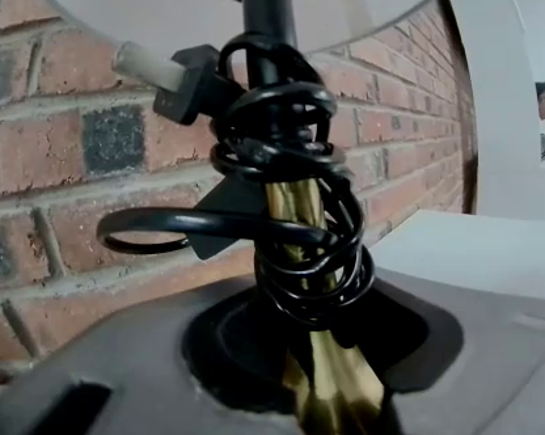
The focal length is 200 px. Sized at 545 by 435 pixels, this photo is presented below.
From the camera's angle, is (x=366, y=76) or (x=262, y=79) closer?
(x=262, y=79)

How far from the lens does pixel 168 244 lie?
144 mm

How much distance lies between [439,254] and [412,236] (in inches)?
2.48

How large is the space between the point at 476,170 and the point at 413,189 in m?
0.96

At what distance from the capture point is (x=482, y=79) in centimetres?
33.8

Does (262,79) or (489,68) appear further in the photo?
(489,68)

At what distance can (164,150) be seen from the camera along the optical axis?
0.425 ft

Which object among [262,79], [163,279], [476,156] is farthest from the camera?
[476,156]

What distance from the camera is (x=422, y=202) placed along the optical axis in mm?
347

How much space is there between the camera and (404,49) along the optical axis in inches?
9.45

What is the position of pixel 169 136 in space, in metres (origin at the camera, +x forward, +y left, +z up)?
(0.128, 0.074, 0.052)

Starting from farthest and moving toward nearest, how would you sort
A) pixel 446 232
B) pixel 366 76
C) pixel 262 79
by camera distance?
pixel 446 232 → pixel 366 76 → pixel 262 79

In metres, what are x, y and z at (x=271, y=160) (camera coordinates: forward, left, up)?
(0.062, 0.001, 0.018)

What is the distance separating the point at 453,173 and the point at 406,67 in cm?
45.0

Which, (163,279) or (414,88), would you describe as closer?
(163,279)

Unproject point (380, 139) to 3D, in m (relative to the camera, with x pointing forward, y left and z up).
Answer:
(0.239, -0.153, 0.109)

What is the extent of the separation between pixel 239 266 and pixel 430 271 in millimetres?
202

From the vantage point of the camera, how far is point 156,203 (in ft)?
0.44

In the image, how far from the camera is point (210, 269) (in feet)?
0.53

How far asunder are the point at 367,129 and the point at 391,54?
177 mm

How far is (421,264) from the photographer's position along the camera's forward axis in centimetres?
19.8

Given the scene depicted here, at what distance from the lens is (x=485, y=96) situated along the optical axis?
359 millimetres

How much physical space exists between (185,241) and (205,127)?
8.4 cm
